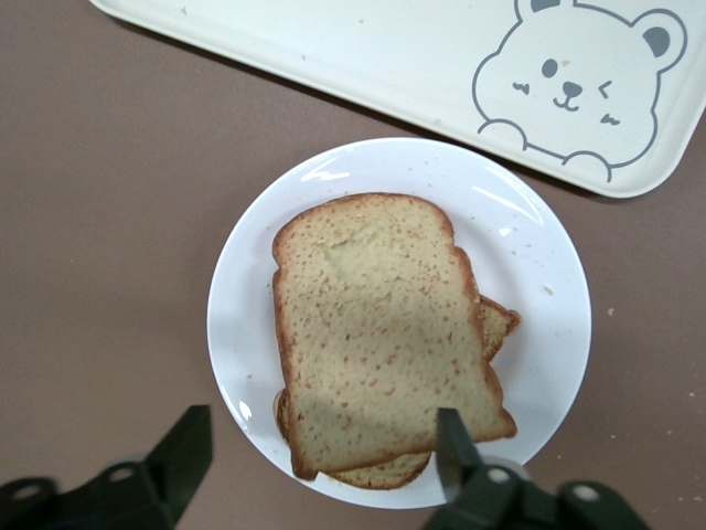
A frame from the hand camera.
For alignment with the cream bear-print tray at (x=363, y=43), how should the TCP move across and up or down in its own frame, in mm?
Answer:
right: 17mm and up: 184mm
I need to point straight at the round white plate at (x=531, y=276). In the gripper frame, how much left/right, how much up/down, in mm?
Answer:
right: 116mm and up: 43mm
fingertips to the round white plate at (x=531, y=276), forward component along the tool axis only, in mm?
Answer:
93mm
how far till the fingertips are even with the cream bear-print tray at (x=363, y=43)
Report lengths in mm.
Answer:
117mm
